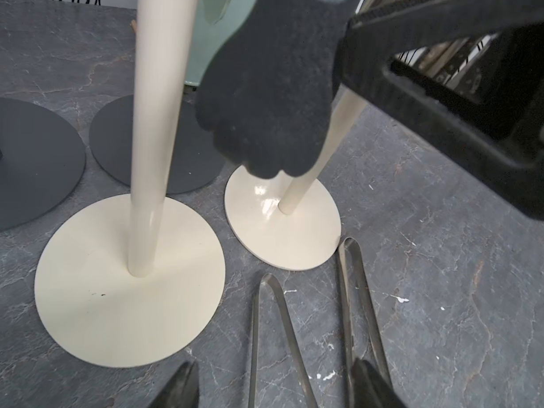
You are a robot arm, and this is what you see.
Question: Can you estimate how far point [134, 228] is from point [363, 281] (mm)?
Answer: 226 mm.

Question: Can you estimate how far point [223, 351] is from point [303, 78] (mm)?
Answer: 214 mm.

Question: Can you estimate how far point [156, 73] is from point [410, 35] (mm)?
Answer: 90 mm.

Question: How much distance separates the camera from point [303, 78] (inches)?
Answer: 3 in.

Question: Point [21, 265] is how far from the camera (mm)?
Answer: 220 mm.

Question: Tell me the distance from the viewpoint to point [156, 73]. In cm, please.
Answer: 12 cm.

